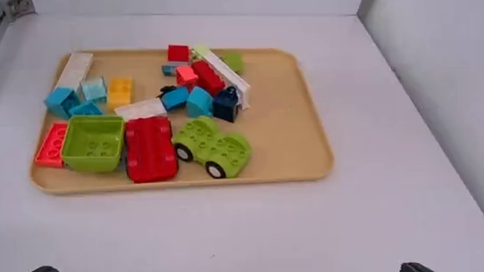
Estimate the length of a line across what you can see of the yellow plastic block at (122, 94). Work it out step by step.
Real size: about 3.5 cm
Edge pixels: (107, 94), (132, 94)
Size in the image = 132 - 107 = 25 px
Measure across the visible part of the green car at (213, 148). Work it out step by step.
Real size: about 9.3 cm
Edge pixels: (180, 130), (244, 165)
Size in the image = sqrt((244 - 180)^2 + (165 - 130)^2) = 73 px
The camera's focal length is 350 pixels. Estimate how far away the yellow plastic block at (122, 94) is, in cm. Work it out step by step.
Distance from the camera = focal length * real size / size in the image = 350 * 3.5 / 25 = 49.0 cm
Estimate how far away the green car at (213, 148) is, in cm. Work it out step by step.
Distance from the camera = focal length * real size / size in the image = 350 * 9.3 / 73 = 44.6 cm
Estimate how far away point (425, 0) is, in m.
0.56
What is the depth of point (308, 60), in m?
0.61
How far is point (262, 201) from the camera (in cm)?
42.7
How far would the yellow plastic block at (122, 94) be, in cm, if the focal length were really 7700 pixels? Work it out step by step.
Distance from the camera = focal length * real size / size in the image = 7700 * 3.5 / 25 = 1078.0 cm
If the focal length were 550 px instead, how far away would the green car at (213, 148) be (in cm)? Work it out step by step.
Distance from the camera = focal length * real size / size in the image = 550 * 9.3 / 73 = 70.1 cm
